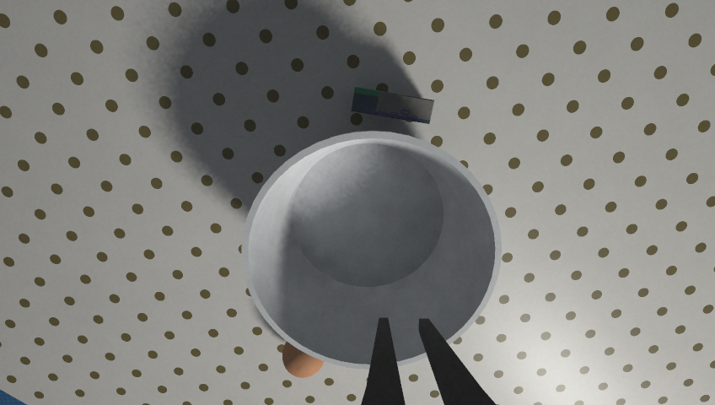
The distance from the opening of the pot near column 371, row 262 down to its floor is 9 centimetres.
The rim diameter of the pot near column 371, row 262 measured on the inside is 17 centimetres.
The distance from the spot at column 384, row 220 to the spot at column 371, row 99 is 12 centimetres.
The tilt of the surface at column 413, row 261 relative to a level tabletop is 0 deg.
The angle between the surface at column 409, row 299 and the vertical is 10 deg.
